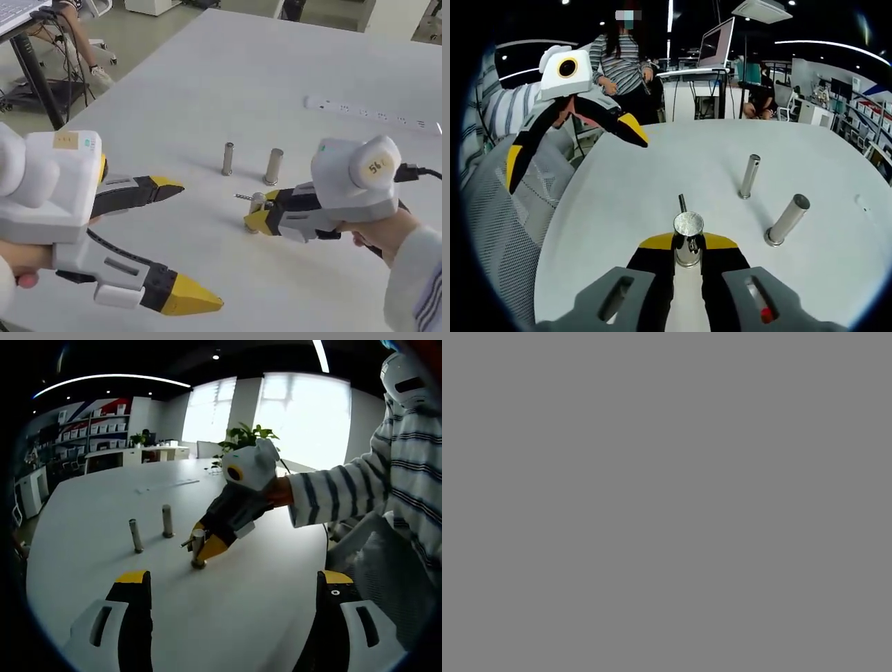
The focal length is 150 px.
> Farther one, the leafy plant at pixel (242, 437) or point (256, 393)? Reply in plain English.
Point (256, 393), I'd say.
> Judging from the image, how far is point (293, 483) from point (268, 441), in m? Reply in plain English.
Approximately 0.092 metres.
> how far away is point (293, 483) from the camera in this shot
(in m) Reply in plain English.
0.236 metres, roughly.
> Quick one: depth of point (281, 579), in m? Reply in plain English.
I'd estimate 0.222 metres.
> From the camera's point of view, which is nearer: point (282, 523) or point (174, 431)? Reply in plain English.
point (282, 523)
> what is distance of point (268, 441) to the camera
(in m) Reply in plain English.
Roughly 0.181 metres from the viewpoint.
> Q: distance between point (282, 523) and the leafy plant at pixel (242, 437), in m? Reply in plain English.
~0.718 metres
